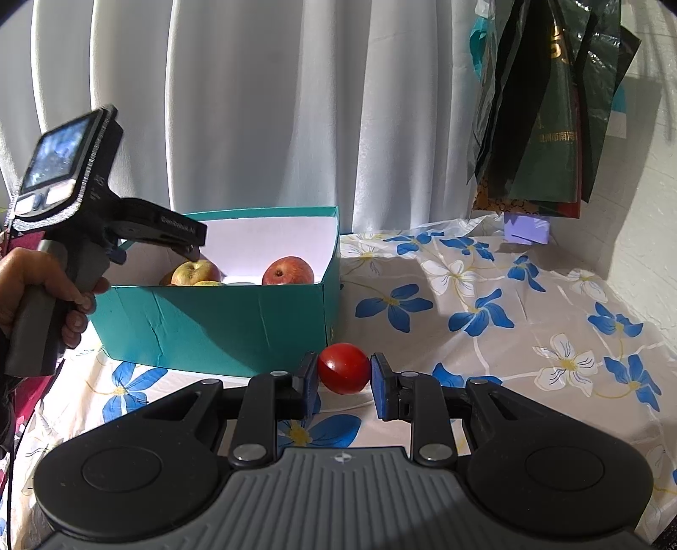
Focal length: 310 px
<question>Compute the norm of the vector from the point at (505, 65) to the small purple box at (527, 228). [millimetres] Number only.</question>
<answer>241</answer>
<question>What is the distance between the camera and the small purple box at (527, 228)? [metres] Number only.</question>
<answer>0.411</answer>
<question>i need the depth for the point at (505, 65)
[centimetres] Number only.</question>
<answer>26.4</answer>
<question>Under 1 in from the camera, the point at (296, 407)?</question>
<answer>no</answer>
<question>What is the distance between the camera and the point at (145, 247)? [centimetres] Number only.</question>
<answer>39.9</answer>
